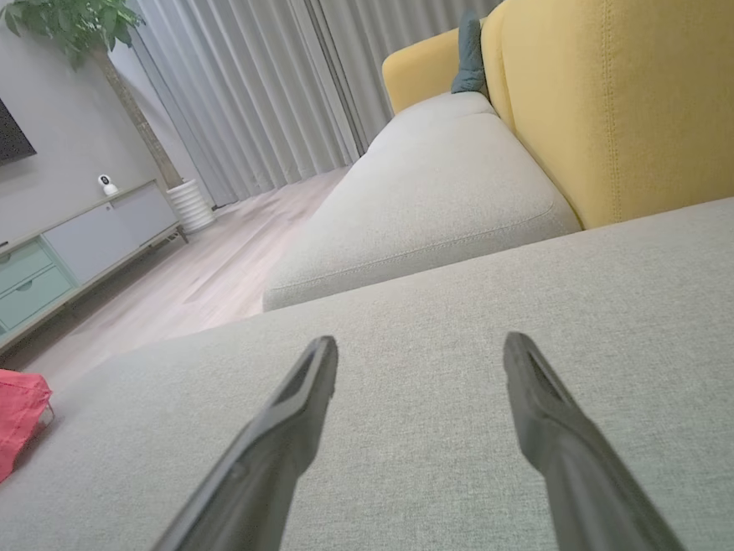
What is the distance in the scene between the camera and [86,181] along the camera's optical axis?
3123 mm

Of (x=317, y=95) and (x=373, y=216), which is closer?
(x=373, y=216)

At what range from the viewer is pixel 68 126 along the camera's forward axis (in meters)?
3.103

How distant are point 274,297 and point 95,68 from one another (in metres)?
3.677

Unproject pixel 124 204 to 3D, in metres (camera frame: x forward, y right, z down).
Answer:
(2.883, -1.556, -0.451)

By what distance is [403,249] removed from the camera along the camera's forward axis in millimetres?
675

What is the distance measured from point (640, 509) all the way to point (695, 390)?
204mm

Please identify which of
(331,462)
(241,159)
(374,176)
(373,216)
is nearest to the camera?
(331,462)

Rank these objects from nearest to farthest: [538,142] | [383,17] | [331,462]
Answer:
1. [331,462]
2. [538,142]
3. [383,17]

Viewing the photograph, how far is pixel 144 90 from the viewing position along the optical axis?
3889mm

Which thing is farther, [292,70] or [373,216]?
[292,70]

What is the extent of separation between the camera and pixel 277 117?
3925 millimetres

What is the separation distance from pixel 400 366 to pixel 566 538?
256mm

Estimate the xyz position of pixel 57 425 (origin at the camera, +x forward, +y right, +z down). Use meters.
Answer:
(0.488, -0.353, 0.172)

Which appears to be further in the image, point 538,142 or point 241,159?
point 241,159

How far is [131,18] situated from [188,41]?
0.752 m

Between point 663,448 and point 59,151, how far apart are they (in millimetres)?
3660

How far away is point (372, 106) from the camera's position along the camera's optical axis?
3.733 meters

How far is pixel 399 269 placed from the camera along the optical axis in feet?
2.197

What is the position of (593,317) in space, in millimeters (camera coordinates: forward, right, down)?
(283, 165, 30)

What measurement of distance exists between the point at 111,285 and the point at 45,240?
0.689m

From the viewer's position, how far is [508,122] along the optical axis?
1.555 metres

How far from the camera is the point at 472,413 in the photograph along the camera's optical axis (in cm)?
25.0
